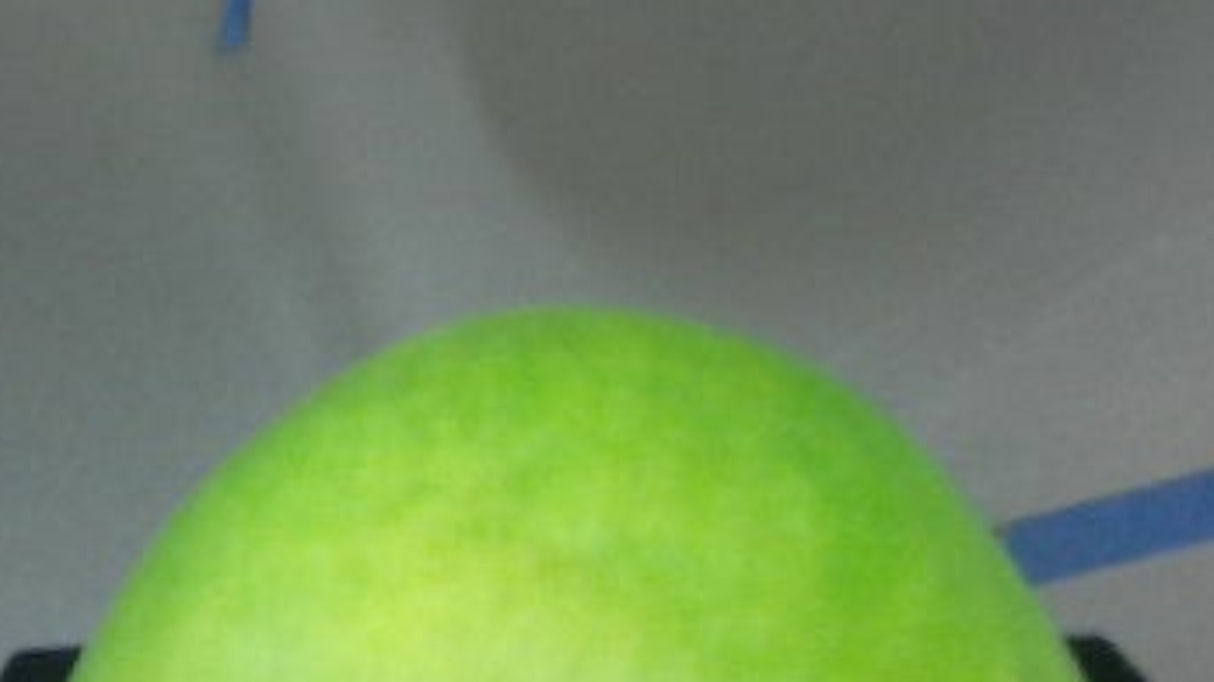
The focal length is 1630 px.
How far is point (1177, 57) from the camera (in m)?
0.22
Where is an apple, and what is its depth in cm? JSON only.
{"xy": [582, 627], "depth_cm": 14.4}
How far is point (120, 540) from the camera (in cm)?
25.3
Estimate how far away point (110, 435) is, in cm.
25.0
